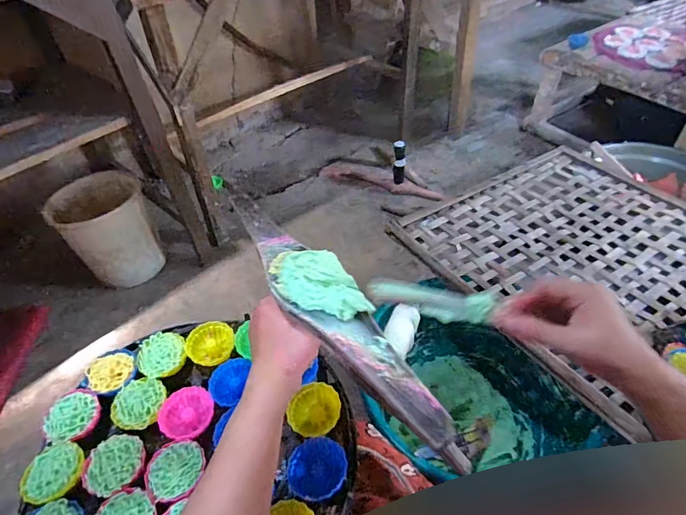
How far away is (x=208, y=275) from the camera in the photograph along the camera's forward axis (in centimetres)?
120.9

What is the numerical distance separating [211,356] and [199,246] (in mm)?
687

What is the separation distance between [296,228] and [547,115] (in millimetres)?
1060

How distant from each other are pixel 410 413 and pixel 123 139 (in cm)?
144.6

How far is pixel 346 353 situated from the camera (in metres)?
0.304

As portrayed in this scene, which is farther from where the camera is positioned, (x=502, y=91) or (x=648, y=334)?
(x=502, y=91)

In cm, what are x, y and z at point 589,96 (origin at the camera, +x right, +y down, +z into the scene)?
(84.4, -55.2, 144.2)

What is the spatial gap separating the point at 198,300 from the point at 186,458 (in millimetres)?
717

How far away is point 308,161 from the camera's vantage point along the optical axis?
1.612m

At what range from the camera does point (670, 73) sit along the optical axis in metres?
1.201

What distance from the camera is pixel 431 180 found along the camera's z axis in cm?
149.6

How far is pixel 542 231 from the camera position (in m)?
0.928

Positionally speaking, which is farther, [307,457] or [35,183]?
[35,183]

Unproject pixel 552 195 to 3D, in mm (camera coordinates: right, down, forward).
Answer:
(494, -146, 994)

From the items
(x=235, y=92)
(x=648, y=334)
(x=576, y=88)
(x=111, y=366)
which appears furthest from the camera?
(x=235, y=92)

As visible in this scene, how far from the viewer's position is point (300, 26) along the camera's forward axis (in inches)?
63.32

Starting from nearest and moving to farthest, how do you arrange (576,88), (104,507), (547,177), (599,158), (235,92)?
1. (104,507)
2. (547,177)
3. (599,158)
4. (576,88)
5. (235,92)

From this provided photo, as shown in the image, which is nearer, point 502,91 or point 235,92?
point 235,92

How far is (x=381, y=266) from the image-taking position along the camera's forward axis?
3.964 feet

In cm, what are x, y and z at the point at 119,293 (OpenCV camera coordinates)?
(-65.1, 10.6, 125.3)

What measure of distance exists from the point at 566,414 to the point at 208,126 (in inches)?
60.17

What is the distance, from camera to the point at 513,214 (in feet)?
3.200

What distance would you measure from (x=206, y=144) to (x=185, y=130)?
62.8 cm
